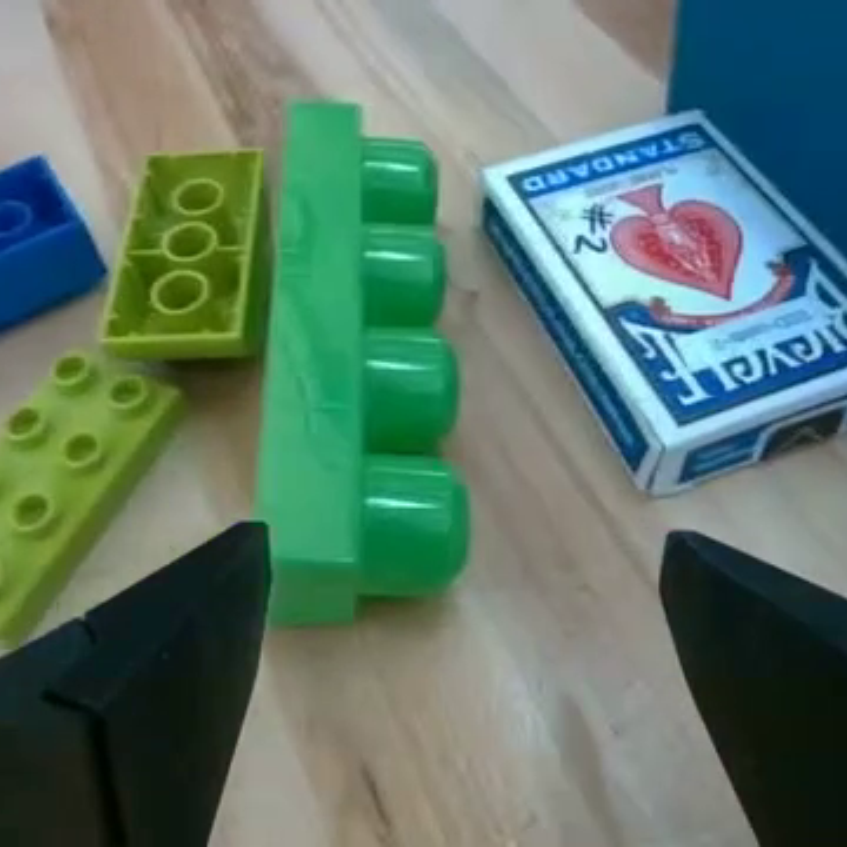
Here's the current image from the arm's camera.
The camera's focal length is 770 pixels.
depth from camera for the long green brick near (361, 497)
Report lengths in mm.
136 millimeters
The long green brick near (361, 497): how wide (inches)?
1.5 inches
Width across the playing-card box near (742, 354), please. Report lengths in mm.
68 millimeters
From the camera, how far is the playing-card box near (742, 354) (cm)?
16.3 centimeters
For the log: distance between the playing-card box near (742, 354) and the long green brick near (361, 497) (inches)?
3.5 inches
